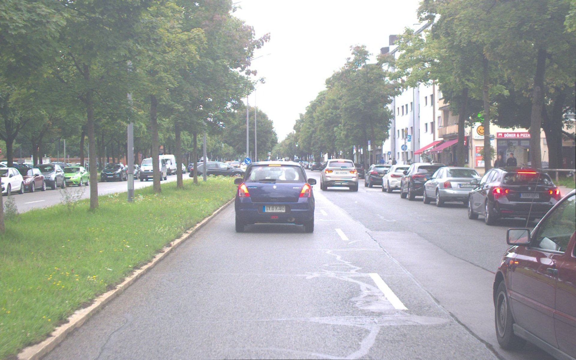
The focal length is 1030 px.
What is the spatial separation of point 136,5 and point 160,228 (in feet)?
13.0

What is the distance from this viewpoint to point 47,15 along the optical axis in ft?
44.5

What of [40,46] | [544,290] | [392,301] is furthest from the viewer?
[40,46]

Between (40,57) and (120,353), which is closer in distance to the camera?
(120,353)

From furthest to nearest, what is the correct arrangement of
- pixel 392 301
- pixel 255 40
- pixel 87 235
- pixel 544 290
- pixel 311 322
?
1. pixel 255 40
2. pixel 87 235
3. pixel 392 301
4. pixel 311 322
5. pixel 544 290

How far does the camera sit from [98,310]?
31.9ft

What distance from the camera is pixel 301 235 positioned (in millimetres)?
20738

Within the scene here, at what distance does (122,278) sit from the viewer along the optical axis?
11.6 m

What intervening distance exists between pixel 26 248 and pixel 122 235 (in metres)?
3.06

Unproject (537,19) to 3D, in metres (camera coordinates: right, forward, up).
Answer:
(6.14, 25.12, 3.81)

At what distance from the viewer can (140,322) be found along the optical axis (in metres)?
9.63

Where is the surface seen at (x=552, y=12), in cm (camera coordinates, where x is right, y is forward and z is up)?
(658, 2542, 402)

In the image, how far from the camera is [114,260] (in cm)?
1306

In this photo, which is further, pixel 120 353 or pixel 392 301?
pixel 392 301

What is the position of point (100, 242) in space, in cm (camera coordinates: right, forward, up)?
(-283, 1567, -101)

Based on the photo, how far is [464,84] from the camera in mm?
48745

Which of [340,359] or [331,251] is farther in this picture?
[331,251]

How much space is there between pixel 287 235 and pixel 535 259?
1314cm

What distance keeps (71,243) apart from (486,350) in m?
8.47

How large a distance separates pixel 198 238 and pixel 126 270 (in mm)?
7177

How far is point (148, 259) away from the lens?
13.8m

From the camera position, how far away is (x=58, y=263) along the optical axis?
13.0 m

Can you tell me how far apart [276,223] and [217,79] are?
21.3 m
